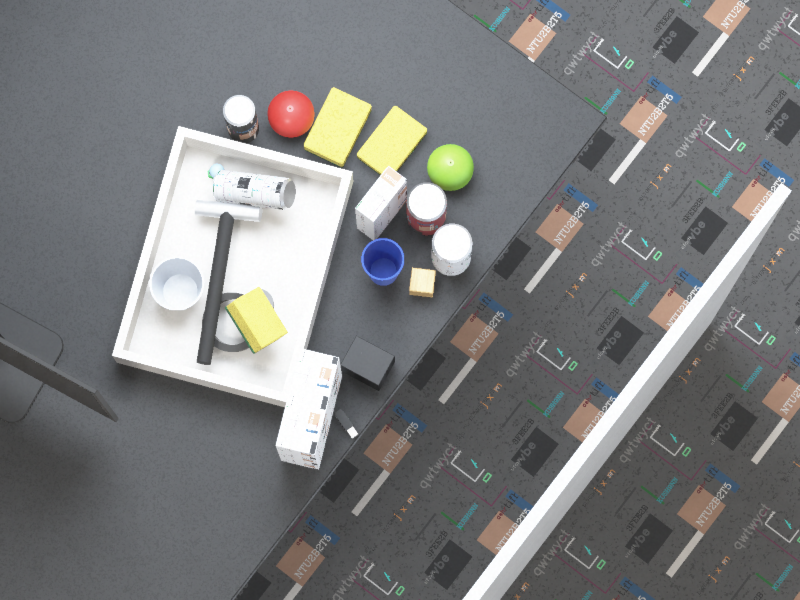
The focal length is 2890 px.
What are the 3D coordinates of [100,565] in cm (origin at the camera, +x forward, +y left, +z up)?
(475.5, 49.3, -43.7)

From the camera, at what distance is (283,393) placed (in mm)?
4728

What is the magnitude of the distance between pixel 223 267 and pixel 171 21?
0.453 m

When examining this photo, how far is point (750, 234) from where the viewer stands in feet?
14.890

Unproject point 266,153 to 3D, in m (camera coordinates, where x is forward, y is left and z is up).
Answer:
(4.798, 0.222, 0.243)

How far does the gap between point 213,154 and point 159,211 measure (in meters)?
0.158

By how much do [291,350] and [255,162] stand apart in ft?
1.065

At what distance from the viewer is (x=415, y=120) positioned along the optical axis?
15.944 feet

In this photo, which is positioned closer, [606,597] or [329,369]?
[329,369]

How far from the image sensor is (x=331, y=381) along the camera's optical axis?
4605mm

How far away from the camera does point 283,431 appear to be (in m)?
4.591

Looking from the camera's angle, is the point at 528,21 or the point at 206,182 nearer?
the point at 206,182

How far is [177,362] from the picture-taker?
481.0cm

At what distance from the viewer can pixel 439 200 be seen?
4735 millimetres

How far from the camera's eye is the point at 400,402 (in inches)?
226.68

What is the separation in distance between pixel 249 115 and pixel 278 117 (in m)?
0.082
